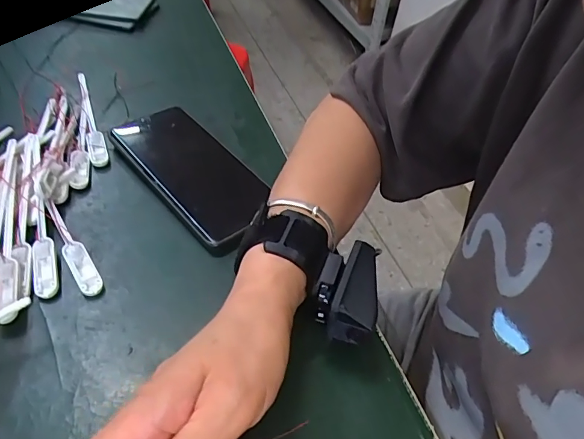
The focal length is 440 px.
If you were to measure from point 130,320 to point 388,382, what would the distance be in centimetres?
16.9

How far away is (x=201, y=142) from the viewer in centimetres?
39.5

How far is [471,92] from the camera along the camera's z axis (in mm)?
290

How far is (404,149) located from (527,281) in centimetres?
13.4

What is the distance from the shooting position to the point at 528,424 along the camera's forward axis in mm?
240

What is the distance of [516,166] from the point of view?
0.25 meters

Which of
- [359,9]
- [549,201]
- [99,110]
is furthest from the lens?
[359,9]

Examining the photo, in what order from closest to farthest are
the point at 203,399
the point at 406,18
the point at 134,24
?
the point at 203,399 → the point at 134,24 → the point at 406,18

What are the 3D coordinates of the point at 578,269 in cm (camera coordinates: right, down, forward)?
(14.9, 2.6, 23.0)

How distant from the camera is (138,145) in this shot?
382mm

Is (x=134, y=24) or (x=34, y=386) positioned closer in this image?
(x=34, y=386)

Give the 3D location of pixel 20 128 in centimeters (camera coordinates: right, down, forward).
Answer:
(-24.3, -8.2, 39.7)

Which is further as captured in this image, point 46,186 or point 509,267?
point 46,186

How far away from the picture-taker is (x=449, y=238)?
1.30 m

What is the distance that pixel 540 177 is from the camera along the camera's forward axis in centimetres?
24.2

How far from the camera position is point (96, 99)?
1.451ft

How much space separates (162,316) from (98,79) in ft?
0.95

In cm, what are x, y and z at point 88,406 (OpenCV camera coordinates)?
(-11.5, 10.5, 24.9)

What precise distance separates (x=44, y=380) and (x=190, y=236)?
13.0cm

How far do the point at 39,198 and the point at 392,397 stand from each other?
279mm

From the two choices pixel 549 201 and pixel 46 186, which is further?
pixel 46 186

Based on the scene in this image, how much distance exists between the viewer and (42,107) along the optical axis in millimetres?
414

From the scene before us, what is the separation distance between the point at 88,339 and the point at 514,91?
30.2cm
